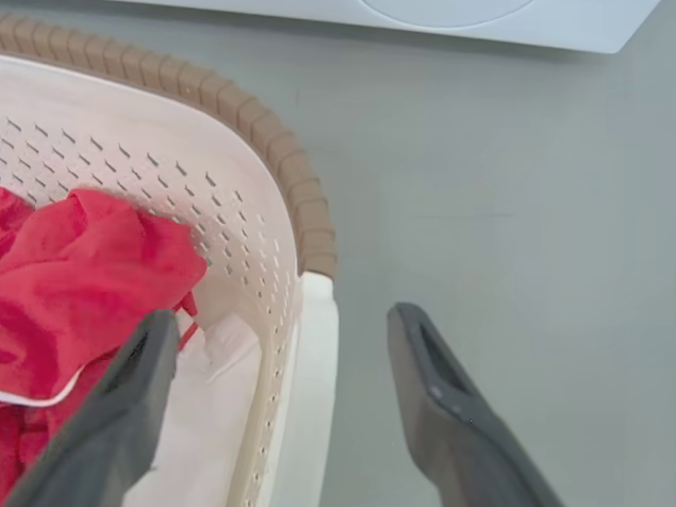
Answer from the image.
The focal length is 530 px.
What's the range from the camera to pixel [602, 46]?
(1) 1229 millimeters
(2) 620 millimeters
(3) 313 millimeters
(3) 313 millimeters
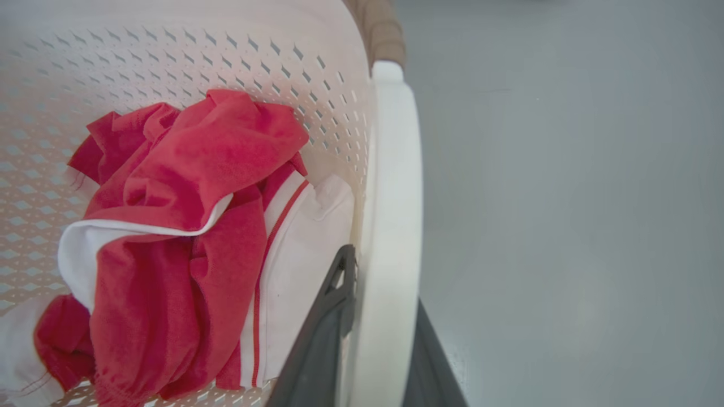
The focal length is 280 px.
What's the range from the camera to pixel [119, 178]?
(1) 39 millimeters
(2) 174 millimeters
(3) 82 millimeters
(2) 174 millimeters
